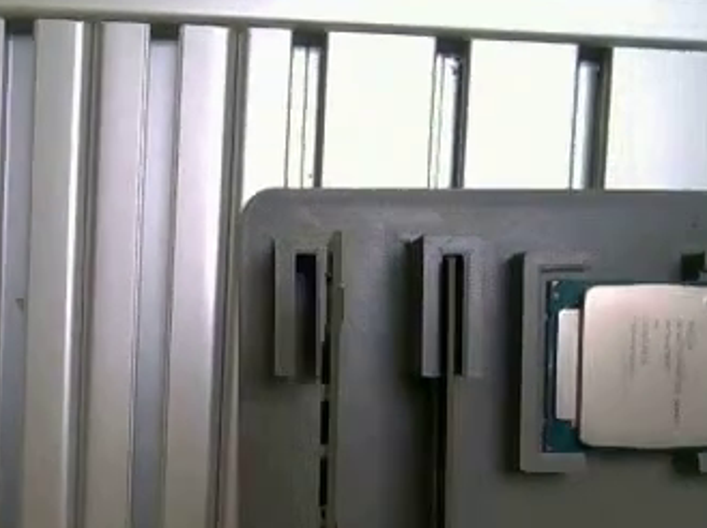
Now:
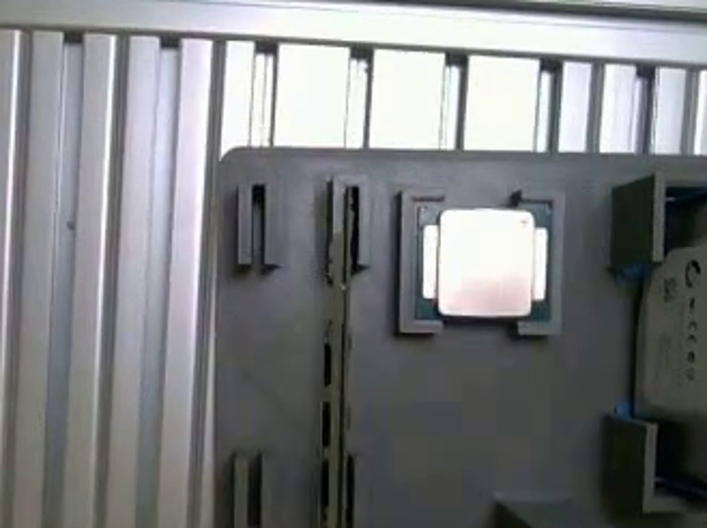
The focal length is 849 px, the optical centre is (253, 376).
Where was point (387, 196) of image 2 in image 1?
[498, 262]
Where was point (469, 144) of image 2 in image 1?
[614, 177]
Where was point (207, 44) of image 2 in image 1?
[221, 32]
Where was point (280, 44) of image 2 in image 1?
[331, 31]
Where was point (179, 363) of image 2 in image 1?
[184, 510]
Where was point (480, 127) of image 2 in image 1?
[627, 150]
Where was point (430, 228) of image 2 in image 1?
[568, 314]
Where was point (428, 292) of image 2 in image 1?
[564, 412]
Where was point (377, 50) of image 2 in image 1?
[475, 40]
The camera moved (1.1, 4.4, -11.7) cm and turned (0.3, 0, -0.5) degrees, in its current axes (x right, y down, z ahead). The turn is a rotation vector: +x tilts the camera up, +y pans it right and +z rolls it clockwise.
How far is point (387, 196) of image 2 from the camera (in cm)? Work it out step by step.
Match in image 1: (498, 262)
Lens distortion: small
With the camera's turn undone = (498, 262) rotated by (-0.3, 0, 0.5) degrees = (499, 269)
Parallax in x = 499 - 387 = 112 px
Pixels from centre = 499 - 253 = 246 px
Depth = (focal length · move right - pixels from centre · move ahead) / parallax = (849 · 1.1 - 246 · (-11.7)) / 112 = (933.9 - (-2878.2)) / 112 = 3812.1 / 112 = 34.0 cm
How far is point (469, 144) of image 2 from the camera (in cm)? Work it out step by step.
Match in image 1: (614, 177)
Lens distortion: small
With the camera's turn undone = (614, 177) rotated by (-0.3, 0, 0.5) degrees = (615, 185)
Parallax in x = 615 - 469 = 146 px
Pixels from centre = 615 - 253 = 362 px
Depth = (focal length · move right - pixels from centre · move ahead) / parallax = (849 · 1.1 - 362 · (-11.7)) / 146 = (933.9 - (-4235.4)) / 146 = 5169.3 / 146 = 35.4 cm
